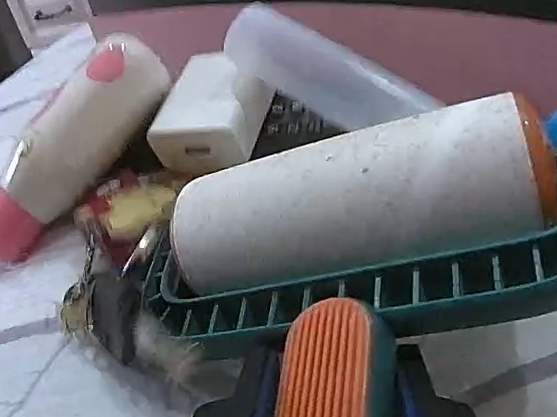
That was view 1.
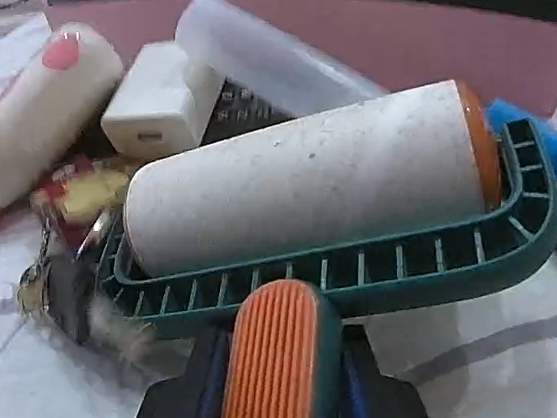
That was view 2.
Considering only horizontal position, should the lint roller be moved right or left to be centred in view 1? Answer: left
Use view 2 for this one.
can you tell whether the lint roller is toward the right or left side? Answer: right
